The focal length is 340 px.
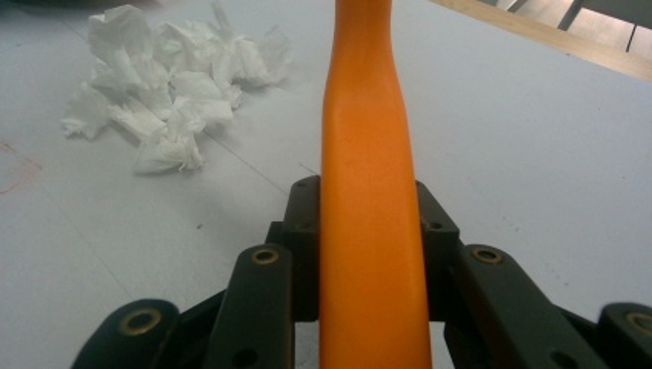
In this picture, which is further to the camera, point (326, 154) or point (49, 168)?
point (49, 168)

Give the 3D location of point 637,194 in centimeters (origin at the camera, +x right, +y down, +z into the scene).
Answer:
(19.7, 0.7, 21.0)

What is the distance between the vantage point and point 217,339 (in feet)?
0.167

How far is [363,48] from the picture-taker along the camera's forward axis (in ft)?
0.320

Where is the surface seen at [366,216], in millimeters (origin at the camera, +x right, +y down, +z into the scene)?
(9, 7, 77)

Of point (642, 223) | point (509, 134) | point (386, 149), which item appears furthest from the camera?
point (509, 134)

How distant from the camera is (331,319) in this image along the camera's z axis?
68mm

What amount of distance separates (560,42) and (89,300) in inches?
18.97

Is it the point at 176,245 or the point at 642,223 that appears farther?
the point at 642,223

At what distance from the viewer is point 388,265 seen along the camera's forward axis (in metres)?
0.071

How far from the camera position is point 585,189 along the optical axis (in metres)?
0.210

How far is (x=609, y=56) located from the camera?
358 mm

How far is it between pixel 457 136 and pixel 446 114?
0.076ft

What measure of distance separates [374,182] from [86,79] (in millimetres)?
274

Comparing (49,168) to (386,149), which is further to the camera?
(49,168)

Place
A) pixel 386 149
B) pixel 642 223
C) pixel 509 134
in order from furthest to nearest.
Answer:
pixel 509 134, pixel 642 223, pixel 386 149

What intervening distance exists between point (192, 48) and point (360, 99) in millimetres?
195

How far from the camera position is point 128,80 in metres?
0.210

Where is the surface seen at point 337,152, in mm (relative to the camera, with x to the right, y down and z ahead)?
(3, -8, 85)

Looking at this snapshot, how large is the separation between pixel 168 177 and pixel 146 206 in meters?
0.022

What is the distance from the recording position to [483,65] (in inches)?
11.68

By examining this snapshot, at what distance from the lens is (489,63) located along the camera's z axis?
0.979ft

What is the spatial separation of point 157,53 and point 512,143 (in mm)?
255
